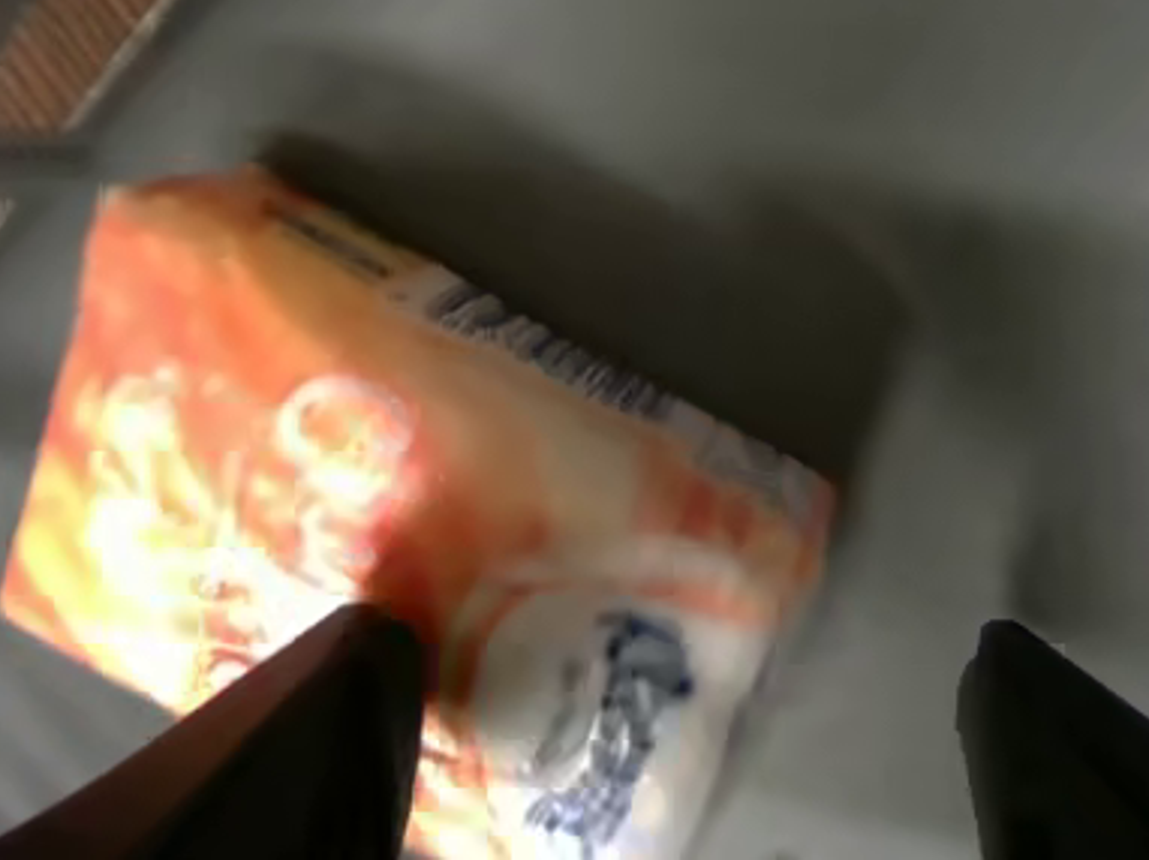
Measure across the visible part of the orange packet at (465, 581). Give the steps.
True size: about 7.2 cm
Endpoints: (65, 361), (729, 726)
Size in the image = sqrt((729 - 65)^2 + (726 - 361)^2) = 758 px
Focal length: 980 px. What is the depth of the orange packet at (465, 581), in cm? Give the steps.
Distance from the camera = focal length * true size / size in the image = 980 * 7.2 / 758 = 9.3 cm
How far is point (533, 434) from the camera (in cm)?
8.6
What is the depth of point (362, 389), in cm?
8.7
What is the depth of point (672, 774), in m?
0.091
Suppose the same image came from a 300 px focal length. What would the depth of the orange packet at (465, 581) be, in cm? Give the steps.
Distance from the camera = focal length * true size / size in the image = 300 * 7.2 / 758 = 2.8 cm
